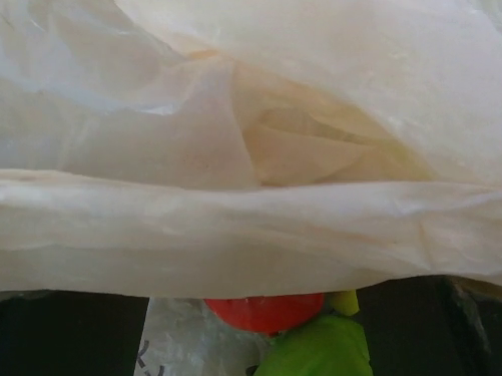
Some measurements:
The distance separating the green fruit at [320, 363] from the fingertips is 6 cm.
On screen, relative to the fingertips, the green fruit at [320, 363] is lower.
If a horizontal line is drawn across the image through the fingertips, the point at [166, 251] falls below it.
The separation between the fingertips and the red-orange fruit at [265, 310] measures 4 cm.
